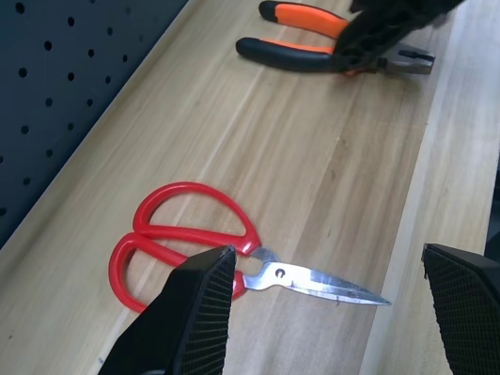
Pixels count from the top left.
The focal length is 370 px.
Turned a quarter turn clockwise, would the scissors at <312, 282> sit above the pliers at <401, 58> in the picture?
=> Yes
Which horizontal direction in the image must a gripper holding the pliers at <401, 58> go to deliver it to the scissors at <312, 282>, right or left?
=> Left
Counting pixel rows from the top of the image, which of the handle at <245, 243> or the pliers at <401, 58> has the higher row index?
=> The handle
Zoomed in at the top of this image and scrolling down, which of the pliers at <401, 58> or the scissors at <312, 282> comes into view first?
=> The pliers
